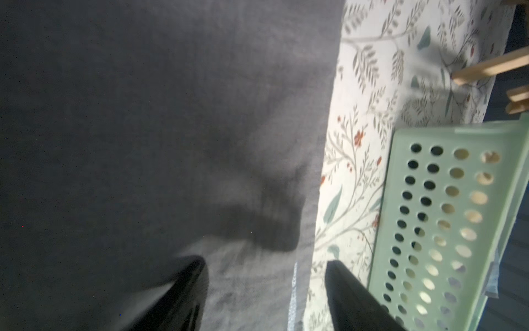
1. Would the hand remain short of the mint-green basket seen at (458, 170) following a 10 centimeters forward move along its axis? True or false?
false
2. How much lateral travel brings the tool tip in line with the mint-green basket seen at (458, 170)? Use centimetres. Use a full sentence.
With respect to the gripper tips, the lateral displacement of the mint-green basket seen at (458, 170) is 15.6 centimeters right.
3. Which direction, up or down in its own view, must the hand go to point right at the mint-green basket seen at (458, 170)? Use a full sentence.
Going by the hand-eye camera, the hand must shift toward the mint-green basket seen at (458, 170) up.
